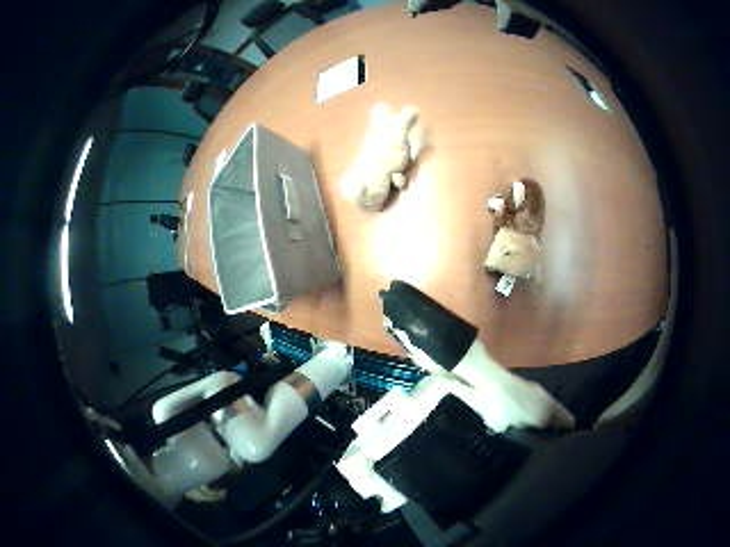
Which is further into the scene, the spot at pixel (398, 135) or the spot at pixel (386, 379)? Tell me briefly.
Farther: the spot at pixel (386, 379)

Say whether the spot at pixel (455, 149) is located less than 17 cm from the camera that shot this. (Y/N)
N

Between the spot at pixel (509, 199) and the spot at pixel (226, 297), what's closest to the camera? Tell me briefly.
That's the spot at pixel (509, 199).

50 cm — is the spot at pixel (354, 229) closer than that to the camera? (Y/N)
Y

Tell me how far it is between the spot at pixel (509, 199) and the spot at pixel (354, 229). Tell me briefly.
~26.5 cm

